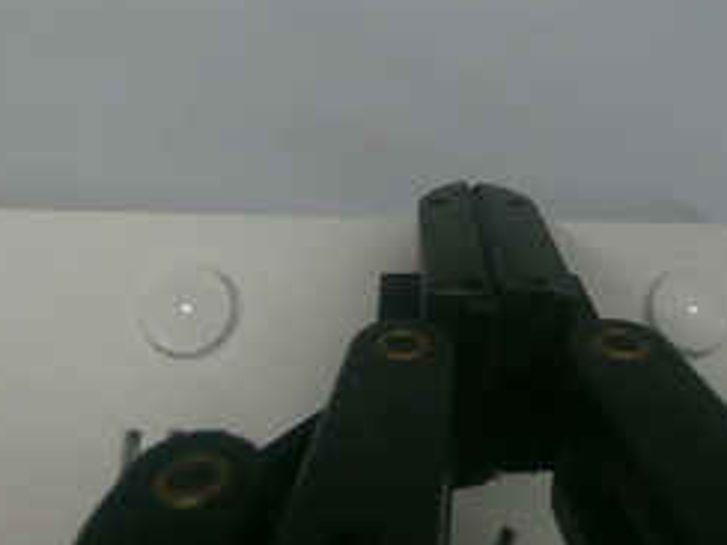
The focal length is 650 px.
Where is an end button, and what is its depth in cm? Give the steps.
Pixel: (686, 302)
Endpoints: (656, 281), (723, 340)
Size in the image = sqrt((723 - 656)^2 + (340 - 281)^2) = 89 px
True size ≈ 1.5 cm
Depth = focal length * true size / size in the image = 650 * 1.5 / 89 = 11.0 cm
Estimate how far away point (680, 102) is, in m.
0.17
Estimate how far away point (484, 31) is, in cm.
16.9
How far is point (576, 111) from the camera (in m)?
0.16
